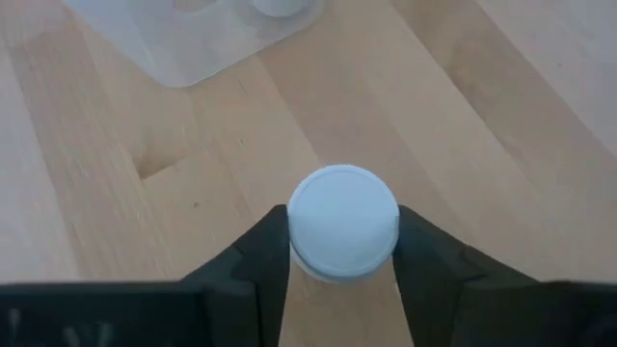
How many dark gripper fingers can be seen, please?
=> There are two dark gripper fingers visible.
Depth estimate for the point at (x=427, y=302), please.
=> The point at (x=427, y=302) sits about 7.5 centimeters away.
How far is the point at (x=34, y=14) beyond the point at (x=395, y=243) as seen from the camera?
=> By about 12.3 centimeters.
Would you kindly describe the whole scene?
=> A gripper reaches in from the bottom of the view over a light wooden surface made of joined planks. A pale, round-topped object sits between its fingers. Part of a translucent container with rounded corners is visible at the top left.
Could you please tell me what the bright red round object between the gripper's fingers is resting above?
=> The round object is actually white or pale blue rather than red, and it is above a wooden surface.
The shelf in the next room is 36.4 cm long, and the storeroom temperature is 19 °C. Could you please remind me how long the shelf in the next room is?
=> The shelf in the next room is 36.4 cm long.
